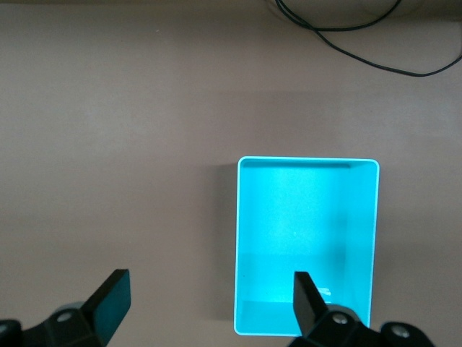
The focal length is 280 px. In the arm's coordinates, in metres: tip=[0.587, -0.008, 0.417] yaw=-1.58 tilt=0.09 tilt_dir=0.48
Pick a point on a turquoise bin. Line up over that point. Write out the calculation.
Turquoise bin: pixel (307, 210)
Spot straight below the gripper: (233, 195)
Gap right in the image ≈ 0.151 m
Gap up in the image ≈ -0.033 m
Image right, in the arm's axes = (cos(yaw), sin(yaw)) = (cos(-1.58), sin(-1.58)) = (-0.009, -1.000)
Image up, in the arm's axes = (-sin(yaw), cos(yaw)) = (1.000, -0.009)
Move = gap right · image right + gap up · image up = 0.151 · (-0.009, -1.000) + (-0.033) · (1.000, -0.009) = (-0.034, -0.151) m
Goal = tip + move = (0.587, -0.008) + (-0.034, -0.151) = (0.553, -0.159) m
Distance to move = √((-0.034)² + (-0.151)²) = 0.155 m
Lined up already (within 0.02 m)? 0.155 ≥ 0.02, so no
